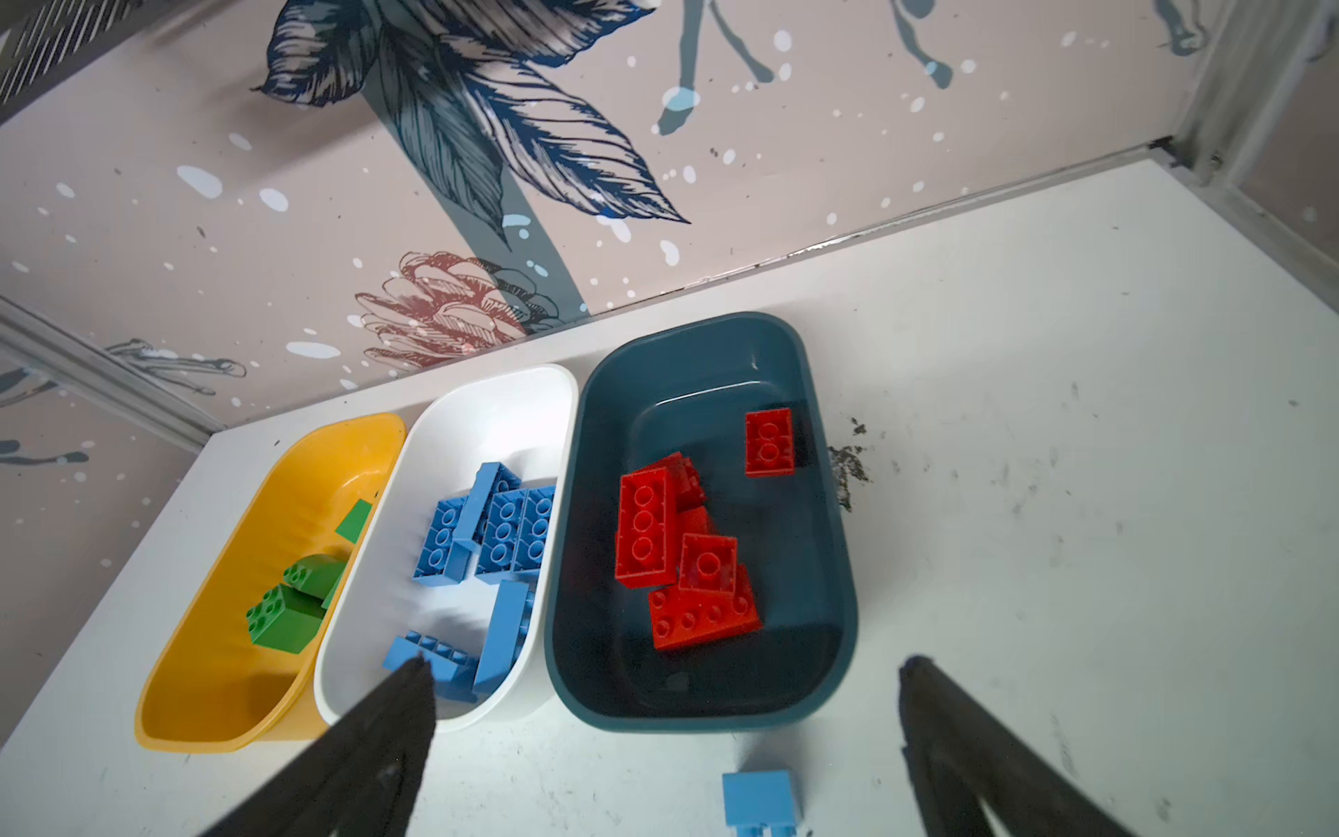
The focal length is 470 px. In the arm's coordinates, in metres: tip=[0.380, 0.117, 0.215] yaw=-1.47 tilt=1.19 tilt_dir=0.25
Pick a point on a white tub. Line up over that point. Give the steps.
White tub: pixel (504, 420)
Spot straight below the gripper: (802, 769)
Gap right in the image ≈ -0.219 m
Gap up in the image ≈ 0.252 m
Image right, in the arm's axes = (cos(yaw), sin(yaw)) = (cos(-1.47), sin(-1.47)) = (0.101, -0.995)
Image up, in the arm's axes = (-sin(yaw), cos(yaw)) = (0.995, 0.101)
Move = gap right · image right + gap up · image up = -0.219 · (0.101, -0.995) + 0.252 · (0.995, 0.101) = (0.229, 0.243) m
Target = tip + move = (0.380, 0.117) + (0.229, 0.243) = (0.609, 0.360) m
Distance to move = √(0.229² + 0.243²) = 0.334 m
Lined up already (within 0.02 m)? 0.334 ≥ 0.02, so no
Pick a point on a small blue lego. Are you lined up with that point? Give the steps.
Small blue lego: pixel (760, 794)
Spot straight below the gripper: (802, 769)
Gap right in the image ≈ -0.016 m
Gap up in the image ≈ -0.010 m
Image right, in the arm's axes = (cos(yaw), sin(yaw)) = (cos(-1.47), sin(-1.47)) = (0.101, -0.995)
Image up, in the arm's axes = (-sin(yaw), cos(yaw)) = (0.995, 0.101)
Move = gap right · image right + gap up · image up = -0.016 · (0.101, -0.995) + (-0.010) · (0.995, 0.101) = (-0.012, 0.015) m
Target = tip + move = (0.380, 0.117) + (-0.012, 0.015) = (0.368, 0.132) m
Distance to move = √((-0.012)² + 0.015²) = 0.019 m
Lined up (within 0.02 m)? 0.019 < 0.02, so yes
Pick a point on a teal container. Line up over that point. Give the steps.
Teal container: pixel (671, 393)
Spot straight below the gripper: (802, 769)
Gap right in the image ≈ -0.059 m
Gap up in the image ≈ 0.241 m
Image right, in the arm's axes = (cos(yaw), sin(yaw)) = (cos(-1.47), sin(-1.47)) = (0.101, -0.995)
Image up, in the arm's axes = (-sin(yaw), cos(yaw)) = (0.995, 0.101)
Move = gap right · image right + gap up · image up = -0.059 · (0.101, -0.995) + 0.241 · (0.995, 0.101) = (0.234, 0.083) m
Target = tip + move = (0.380, 0.117) + (0.234, 0.083) = (0.614, 0.200) m
Distance to move = √(0.234² + 0.083²) = 0.248 m
Lined up already (within 0.02 m)? 0.248 ≥ 0.02, so no
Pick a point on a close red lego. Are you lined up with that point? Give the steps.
Close red lego: pixel (769, 437)
Spot straight below the gripper: (802, 769)
Gap right in the image ≈ 0.014 m, after correcting for the viewing angle (in raw pixels, the point is left of the landing spot)
Gap up in the image ≈ 0.179 m
Image right, in the arm's axes = (cos(yaw), sin(yaw)) = (cos(-1.47), sin(-1.47)) = (0.101, -0.995)
Image up, in the arm's axes = (-sin(yaw), cos(yaw)) = (0.995, 0.101)
Move = gap right · image right + gap up · image up = 0.014 · (0.101, -0.995) + 0.179 · (0.995, 0.101) = (0.180, 0.004) m
Target = tip + move = (0.380, 0.117) + (0.180, 0.004) = (0.560, 0.121) m
Distance to move = √(0.180² + 0.004²) = 0.180 m
Lined up (within 0.02 m)? 0.180 ≥ 0.02, so no
